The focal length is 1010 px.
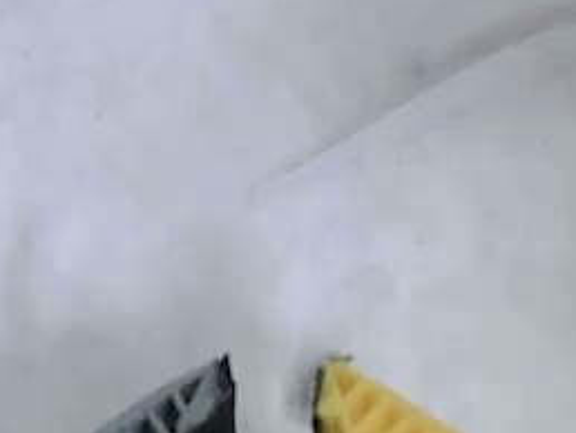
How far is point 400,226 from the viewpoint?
16.8cm

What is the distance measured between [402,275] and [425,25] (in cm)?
4.4

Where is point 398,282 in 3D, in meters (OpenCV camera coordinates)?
(0.018, 0.011, 0.166)

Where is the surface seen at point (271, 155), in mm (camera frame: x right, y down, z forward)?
(-3, -10, 170)

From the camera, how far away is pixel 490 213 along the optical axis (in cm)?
16.7

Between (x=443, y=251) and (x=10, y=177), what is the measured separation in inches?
2.91

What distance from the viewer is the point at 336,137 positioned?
0.558ft

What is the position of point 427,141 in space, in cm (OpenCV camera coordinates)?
(2.4, -1.3, 17.1)

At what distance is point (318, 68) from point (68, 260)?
0.174 ft

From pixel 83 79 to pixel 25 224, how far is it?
27mm

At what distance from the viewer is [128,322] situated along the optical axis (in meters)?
0.165

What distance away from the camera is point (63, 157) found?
171 millimetres

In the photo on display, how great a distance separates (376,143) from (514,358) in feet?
0.138

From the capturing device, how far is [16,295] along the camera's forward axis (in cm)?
16.6

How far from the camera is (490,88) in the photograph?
17.2 centimetres

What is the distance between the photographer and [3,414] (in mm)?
162

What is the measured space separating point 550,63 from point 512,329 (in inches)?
1.82

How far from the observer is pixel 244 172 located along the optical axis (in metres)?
0.169
